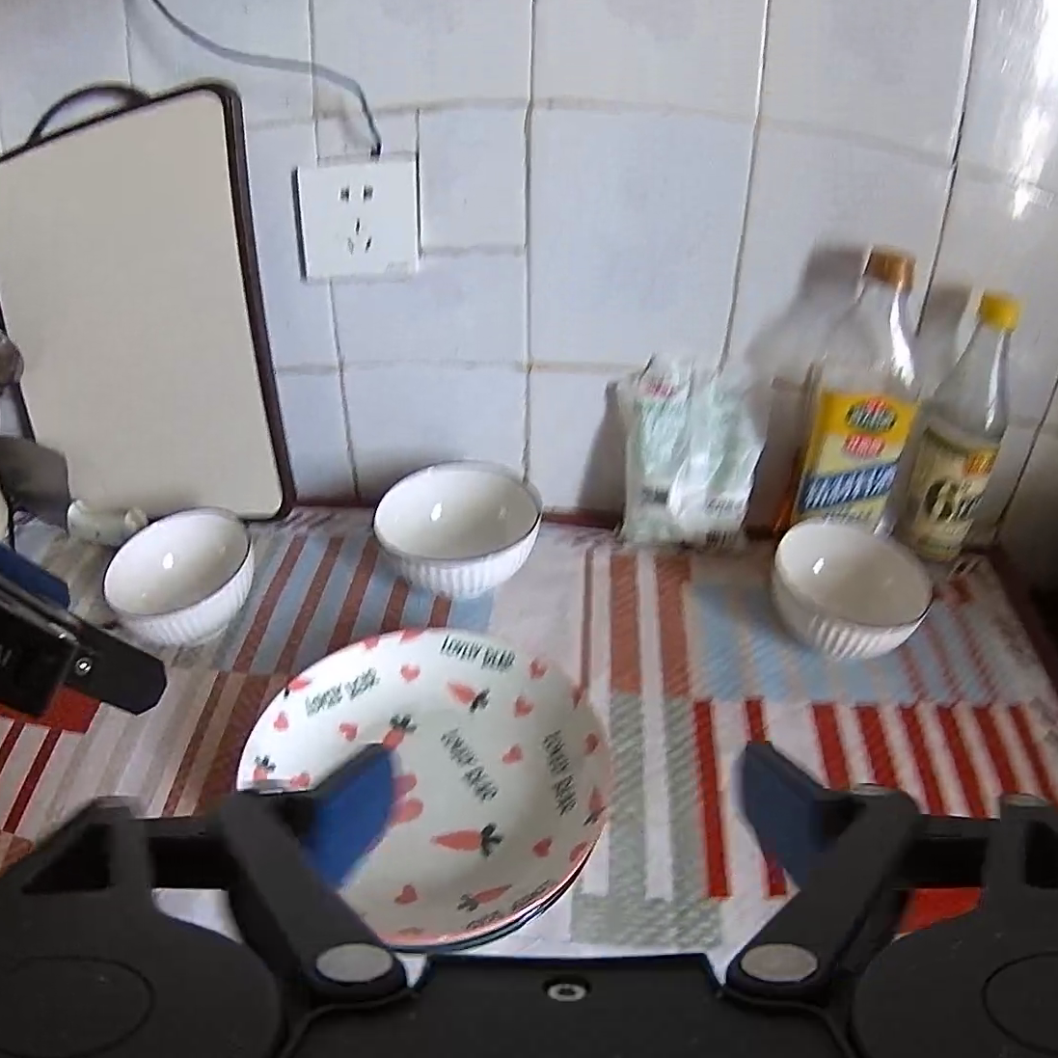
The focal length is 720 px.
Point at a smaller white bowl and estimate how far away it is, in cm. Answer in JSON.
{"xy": [455, 525], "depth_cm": 53.7}
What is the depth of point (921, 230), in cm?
42.3
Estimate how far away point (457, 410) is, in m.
0.552
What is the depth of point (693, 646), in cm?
49.2
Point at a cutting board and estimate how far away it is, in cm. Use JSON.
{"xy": [118, 233], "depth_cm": 41.2}
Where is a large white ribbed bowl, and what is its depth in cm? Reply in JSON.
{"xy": [852, 594], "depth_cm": 50.1}
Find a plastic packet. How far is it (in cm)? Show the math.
Location: (691, 424)
Endpoints: (692, 364), (692, 545)
Size in the image = 545 - 364 = 181 px
Actual size ≈ 14.0 cm
Distance from the camera = focal length · actual size / size in the image = 720 · 14.0 / 181 = 55.7 cm
